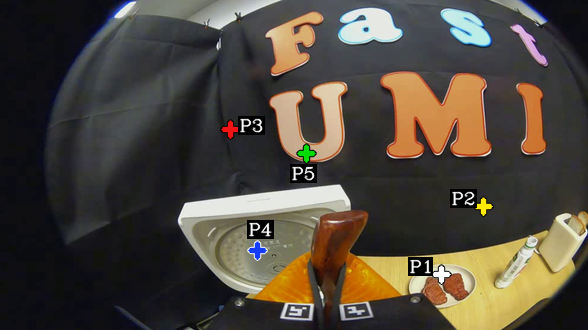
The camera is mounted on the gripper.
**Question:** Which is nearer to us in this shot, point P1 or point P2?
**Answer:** point P1

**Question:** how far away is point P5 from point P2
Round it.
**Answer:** around 71 cm

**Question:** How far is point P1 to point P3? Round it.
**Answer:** around 105 cm

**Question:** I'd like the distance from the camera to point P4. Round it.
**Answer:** around 26 cm

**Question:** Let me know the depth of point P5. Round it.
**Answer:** around 71 cm

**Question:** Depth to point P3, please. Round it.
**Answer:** around 86 cm

